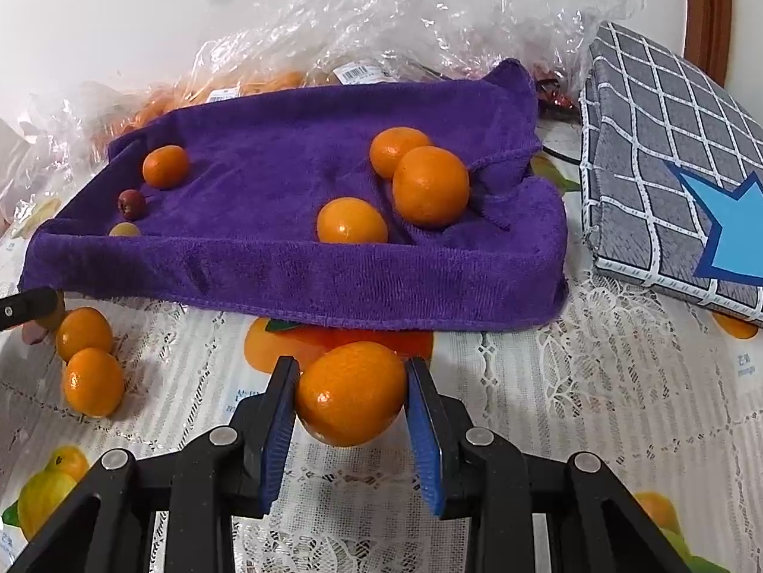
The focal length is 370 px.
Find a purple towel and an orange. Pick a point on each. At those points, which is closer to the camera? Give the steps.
Purple towel: pixel (510, 265), depth: about 12.6 cm
Orange: pixel (351, 391), depth: about 9.7 cm
Depths: 9.7 < 12.6
Closer: orange
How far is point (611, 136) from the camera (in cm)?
18.7
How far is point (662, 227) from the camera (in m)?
0.14
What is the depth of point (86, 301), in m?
0.20
